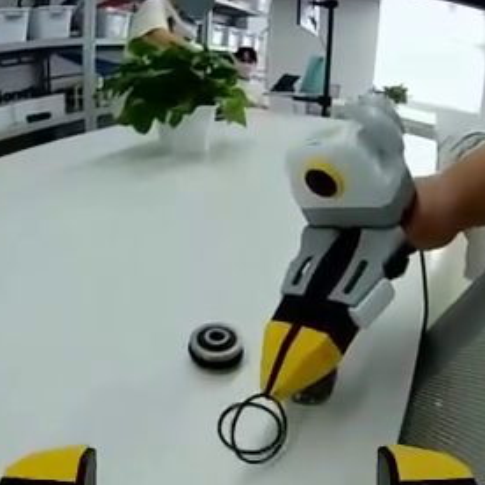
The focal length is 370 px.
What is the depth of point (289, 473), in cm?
21.1
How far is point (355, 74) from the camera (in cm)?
459.1
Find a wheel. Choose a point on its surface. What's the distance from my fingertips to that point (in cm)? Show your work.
Where the fingertips would meet: at (266, 459), depth ~ 11.6 cm
Wheel: at (215, 348), depth ~ 27.9 cm
Ahead = object depth - fingertip depth = 27.9 - 11.6 = 16.3 cm
Right of the fingertips ~ -3.4 cm
Down from the fingertips ~ -1.0 cm
Straight-line distance = sqrt(ahead**2 + right**2 + down**2) = sqrt(16.3**2 + (-3.4)**2 + (-1.0)**2) = 16.7 cm
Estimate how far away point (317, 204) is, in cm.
24.7
